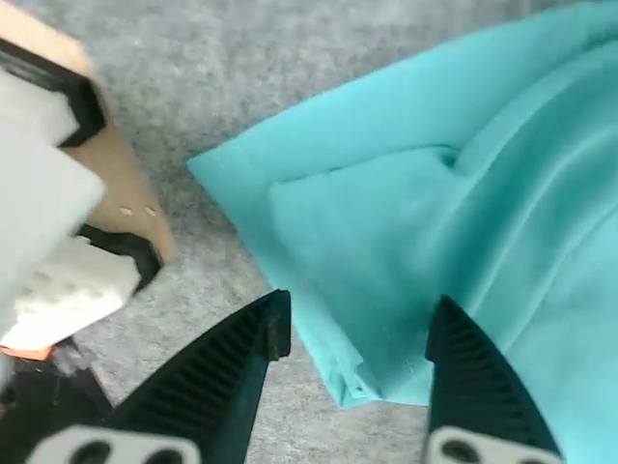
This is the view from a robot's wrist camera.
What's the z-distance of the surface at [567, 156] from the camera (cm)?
About 11.6 centimeters.

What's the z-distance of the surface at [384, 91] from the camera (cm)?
About 11.1 centimeters.

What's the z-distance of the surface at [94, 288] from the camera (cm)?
About 13.9 centimeters.

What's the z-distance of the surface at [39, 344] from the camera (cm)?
About 15.7 centimeters.

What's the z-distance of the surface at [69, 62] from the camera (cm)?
About 11.2 centimeters.

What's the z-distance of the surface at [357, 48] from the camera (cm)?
About 10.5 centimeters.

